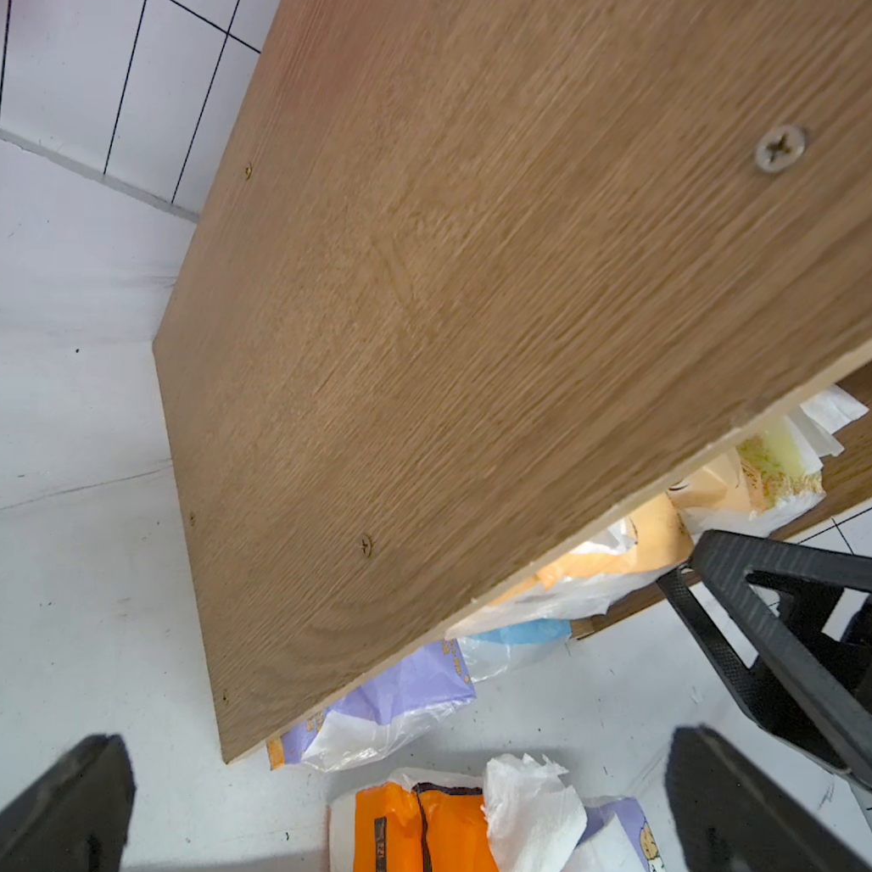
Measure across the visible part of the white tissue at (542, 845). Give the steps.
Actual size ≈ 4.0 cm
Edge pixels: (490, 845), (576, 845)
Apparent size = 576 - 490 = 86 px
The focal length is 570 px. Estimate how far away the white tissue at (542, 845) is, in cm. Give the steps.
Distance from the camera = focal length · actual size / apparent size = 570 · 4.0 / 86 = 26.5 cm
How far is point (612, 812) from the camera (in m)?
0.319
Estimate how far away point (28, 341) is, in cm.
35.7
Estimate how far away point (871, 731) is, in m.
0.151
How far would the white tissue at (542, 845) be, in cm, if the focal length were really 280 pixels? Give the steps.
Distance from the camera = focal length · actual size / apparent size = 280 · 4.0 / 86 = 13.0 cm
